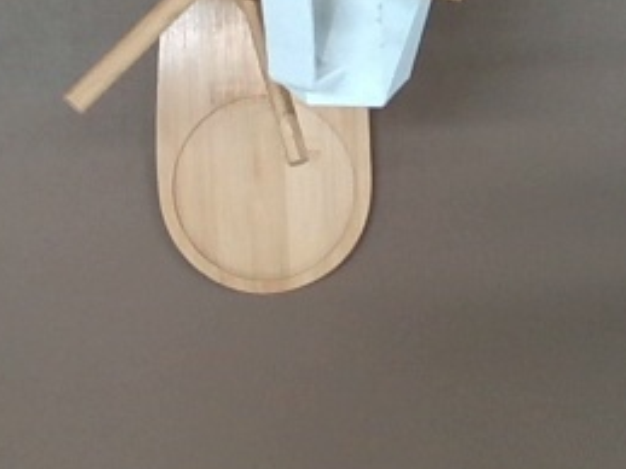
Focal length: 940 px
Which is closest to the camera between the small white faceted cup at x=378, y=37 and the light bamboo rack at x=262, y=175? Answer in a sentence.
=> That would be the small white faceted cup.
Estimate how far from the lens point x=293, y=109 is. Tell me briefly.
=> About 57.7 cm.
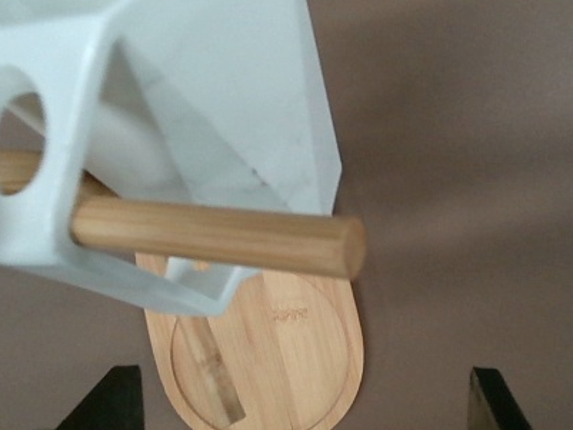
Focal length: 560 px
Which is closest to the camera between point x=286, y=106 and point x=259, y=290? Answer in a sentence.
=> That would be point x=286, y=106.
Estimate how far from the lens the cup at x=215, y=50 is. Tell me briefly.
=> About 12.3 cm.
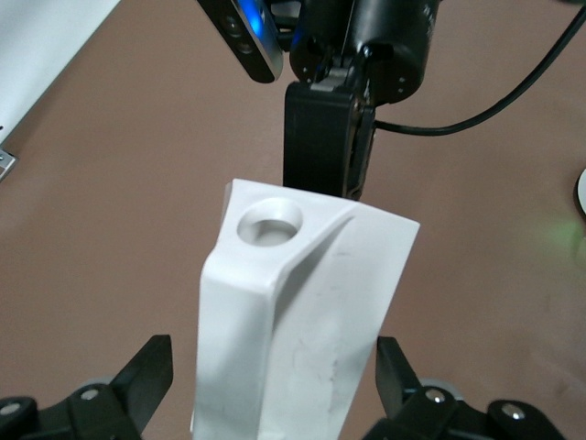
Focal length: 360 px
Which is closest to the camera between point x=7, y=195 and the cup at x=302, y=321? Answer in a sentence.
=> That would be the cup at x=302, y=321.
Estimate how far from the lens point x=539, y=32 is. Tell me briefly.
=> About 74.1 cm.
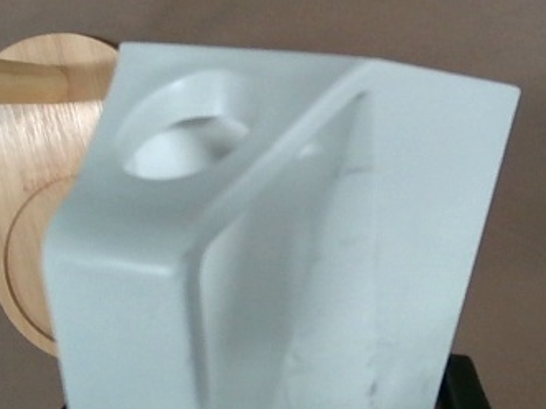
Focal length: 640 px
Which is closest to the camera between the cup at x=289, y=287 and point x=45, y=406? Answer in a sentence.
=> That would be the cup at x=289, y=287.
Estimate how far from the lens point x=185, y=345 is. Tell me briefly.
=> About 8.7 cm.
